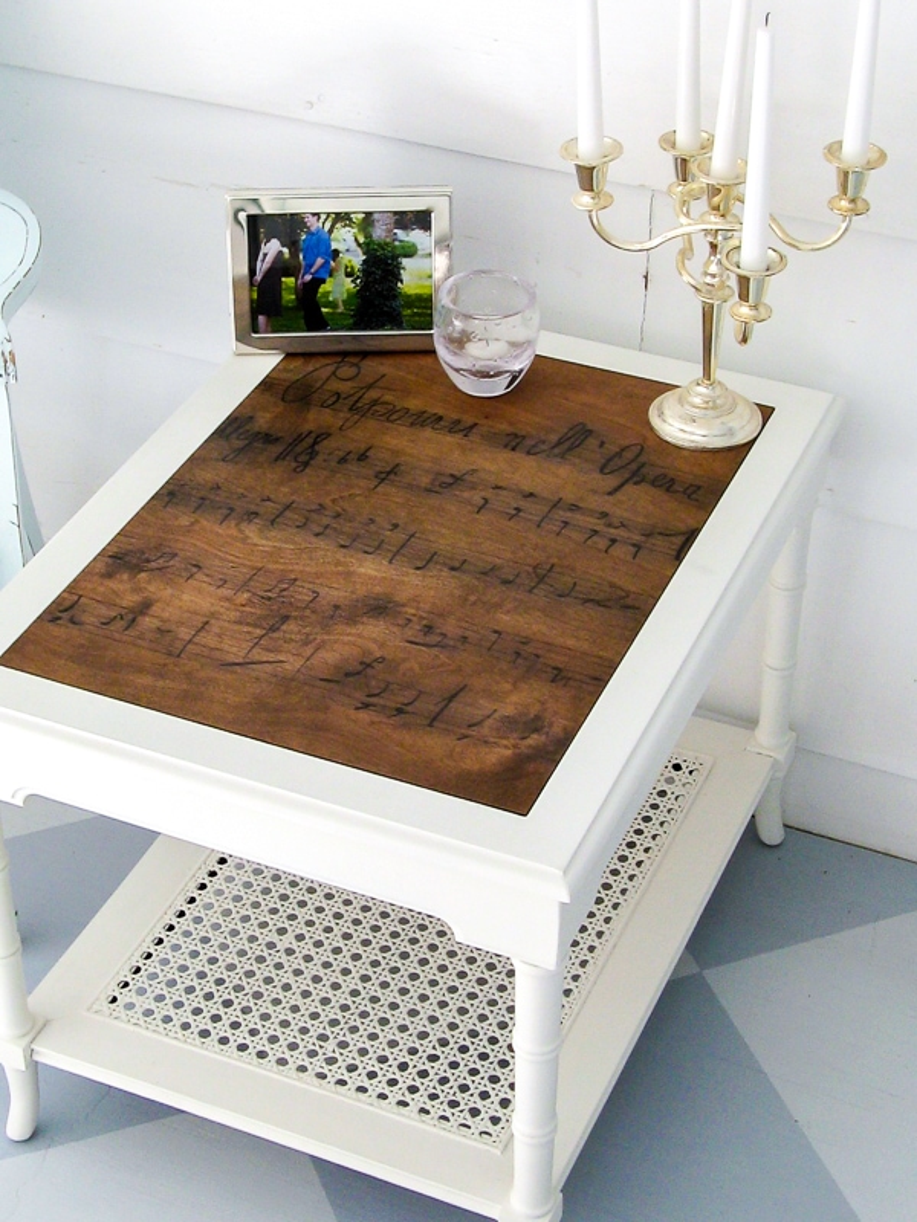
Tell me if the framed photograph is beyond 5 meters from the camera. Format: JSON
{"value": false}

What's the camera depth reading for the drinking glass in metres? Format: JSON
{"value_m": 2.16}

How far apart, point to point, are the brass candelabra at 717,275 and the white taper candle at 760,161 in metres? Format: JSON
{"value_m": 0.17}

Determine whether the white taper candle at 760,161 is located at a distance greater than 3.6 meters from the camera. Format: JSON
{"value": false}

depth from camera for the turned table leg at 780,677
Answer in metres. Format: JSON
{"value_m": 2.39}

